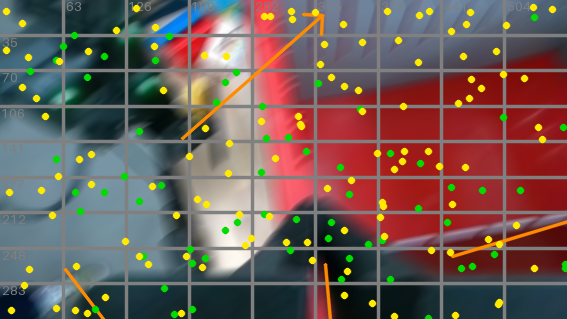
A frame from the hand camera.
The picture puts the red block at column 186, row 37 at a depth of 44.7 centimetres.
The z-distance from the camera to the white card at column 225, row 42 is 44.4 centimetres.
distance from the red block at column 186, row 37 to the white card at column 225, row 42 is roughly 6.1 centimetres
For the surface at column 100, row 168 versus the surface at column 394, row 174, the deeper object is the surface at column 100, row 168.
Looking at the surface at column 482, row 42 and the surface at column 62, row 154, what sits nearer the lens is the surface at column 482, row 42.
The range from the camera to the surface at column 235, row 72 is 46.1 centimetres.
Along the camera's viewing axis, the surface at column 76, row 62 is 24.6 centimetres out.
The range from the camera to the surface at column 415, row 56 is 31.8 centimetres.
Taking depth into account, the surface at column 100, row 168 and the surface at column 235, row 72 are 109.5 centimetres apart.
